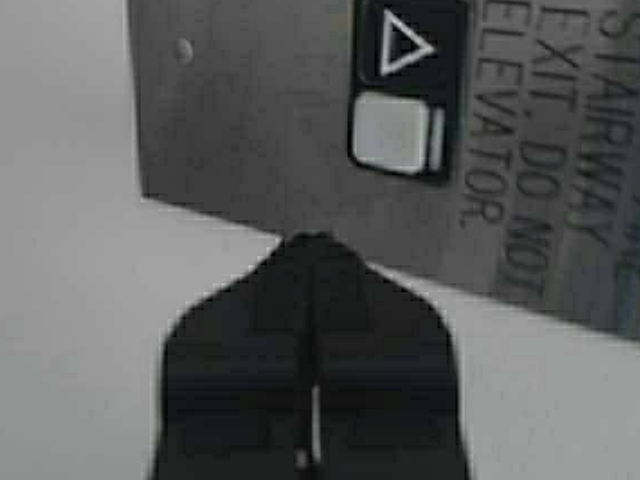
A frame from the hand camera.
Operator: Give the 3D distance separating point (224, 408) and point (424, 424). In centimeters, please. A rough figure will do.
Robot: About 5 centimeters.
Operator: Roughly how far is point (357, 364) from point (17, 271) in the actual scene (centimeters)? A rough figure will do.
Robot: About 21 centimeters.
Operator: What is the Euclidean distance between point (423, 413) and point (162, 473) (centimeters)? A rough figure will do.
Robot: About 7 centimeters.
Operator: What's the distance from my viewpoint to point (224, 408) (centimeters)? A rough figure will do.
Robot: About 20 centimeters.
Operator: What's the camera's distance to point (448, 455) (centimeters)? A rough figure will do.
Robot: About 20 centimeters.
